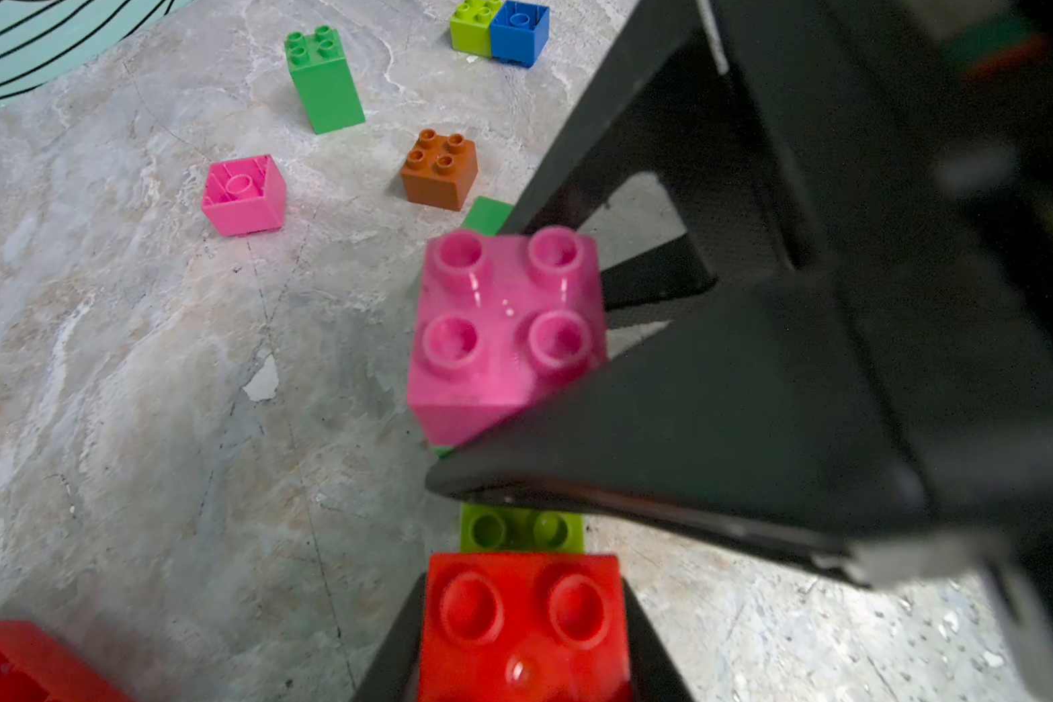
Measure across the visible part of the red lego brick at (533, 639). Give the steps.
Physical span ~ 3.2 cm
Endpoints: (421, 639), (627, 639)
Span in pixels = 627 - 421 = 206 px
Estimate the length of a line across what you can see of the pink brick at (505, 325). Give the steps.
Physical span ~ 2.9 cm
Endpoints: (504, 235), (508, 417)
Span in pixels = sqrt((508 - 504)**2 + (417 - 235)**2) = 182 px
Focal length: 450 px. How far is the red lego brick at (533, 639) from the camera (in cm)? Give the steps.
Depth = focal length * physical span / span in pixels = 450 * 3.2 / 206 = 7.0 cm
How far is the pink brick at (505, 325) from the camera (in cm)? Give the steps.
Depth = focal length * physical span / span in pixels = 450 * 2.9 / 182 = 7.2 cm
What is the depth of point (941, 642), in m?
0.147
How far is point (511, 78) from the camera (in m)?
0.313
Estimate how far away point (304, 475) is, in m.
0.182
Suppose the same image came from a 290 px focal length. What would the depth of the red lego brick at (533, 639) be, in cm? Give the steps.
Depth = focal length * physical span / span in pixels = 290 * 3.2 / 206 = 4.5 cm
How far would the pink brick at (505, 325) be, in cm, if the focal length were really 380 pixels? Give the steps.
Depth = focal length * physical span / span in pixels = 380 * 2.9 / 182 = 6.1 cm
